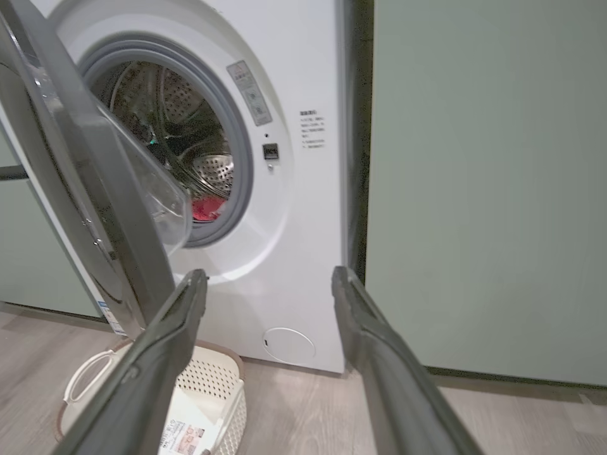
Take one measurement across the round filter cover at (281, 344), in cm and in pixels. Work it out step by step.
True size ~ 11.1 cm
Endpoints: (262, 341), (316, 351)
Size in the image = sqrt((316 - 262)**2 + (351 - 341)**2) = 55 px
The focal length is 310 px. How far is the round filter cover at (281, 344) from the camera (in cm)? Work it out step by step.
Depth = focal length * true size / size in the image = 310 * 11.1 / 55 = 62.6 cm
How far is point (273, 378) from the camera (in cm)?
67.1
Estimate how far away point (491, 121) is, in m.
0.341
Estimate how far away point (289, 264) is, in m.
0.519
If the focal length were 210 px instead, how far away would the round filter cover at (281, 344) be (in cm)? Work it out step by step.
Depth = focal length * true size / size in the image = 210 * 11.1 / 55 = 42.4 cm
